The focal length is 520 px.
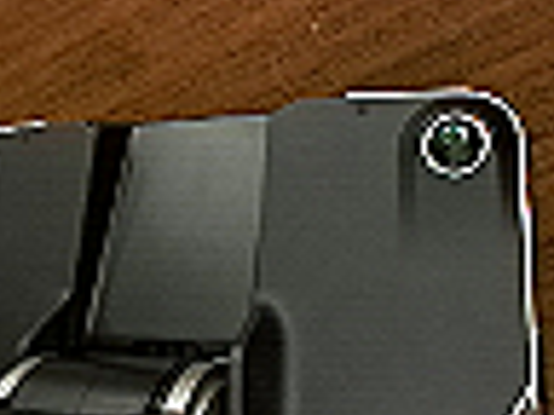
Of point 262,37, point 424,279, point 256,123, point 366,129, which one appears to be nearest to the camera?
point 424,279

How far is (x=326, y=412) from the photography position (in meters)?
0.396

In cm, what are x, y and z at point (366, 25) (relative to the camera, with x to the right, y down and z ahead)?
(12.4, -25.1, 71.9)

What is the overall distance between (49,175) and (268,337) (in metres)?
0.305

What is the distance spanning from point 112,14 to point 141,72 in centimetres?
10.8

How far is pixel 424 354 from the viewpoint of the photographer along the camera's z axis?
1.264 ft

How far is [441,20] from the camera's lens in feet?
2.235

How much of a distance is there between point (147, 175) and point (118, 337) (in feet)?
0.548

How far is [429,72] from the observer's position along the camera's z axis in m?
0.684

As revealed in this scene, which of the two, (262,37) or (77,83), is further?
(77,83)

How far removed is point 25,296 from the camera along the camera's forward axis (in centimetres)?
53.5

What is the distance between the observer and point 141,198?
56.4 centimetres

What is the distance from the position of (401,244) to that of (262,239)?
119 millimetres

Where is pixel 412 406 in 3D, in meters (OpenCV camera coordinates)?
(0.102, 0.151, 0.380)

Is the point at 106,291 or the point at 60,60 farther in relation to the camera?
the point at 60,60

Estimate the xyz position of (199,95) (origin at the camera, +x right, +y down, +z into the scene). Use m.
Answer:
(-0.113, -0.167, 0.802)

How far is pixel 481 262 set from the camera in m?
0.390

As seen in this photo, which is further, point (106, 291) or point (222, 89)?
point (222, 89)

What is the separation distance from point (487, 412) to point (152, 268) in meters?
0.338

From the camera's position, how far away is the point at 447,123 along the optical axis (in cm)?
41.6

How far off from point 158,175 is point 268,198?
0.155 meters

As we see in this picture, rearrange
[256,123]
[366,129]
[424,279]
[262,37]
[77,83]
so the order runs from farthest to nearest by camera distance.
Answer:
1. [77,83]
2. [262,37]
3. [256,123]
4. [366,129]
5. [424,279]

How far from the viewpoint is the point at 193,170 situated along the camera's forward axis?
55.3cm
